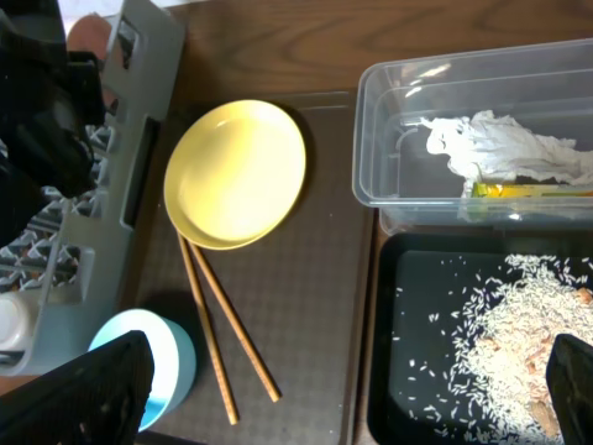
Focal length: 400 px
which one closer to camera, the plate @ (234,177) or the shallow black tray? Looks like the shallow black tray.
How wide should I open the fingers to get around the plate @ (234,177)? 186 mm
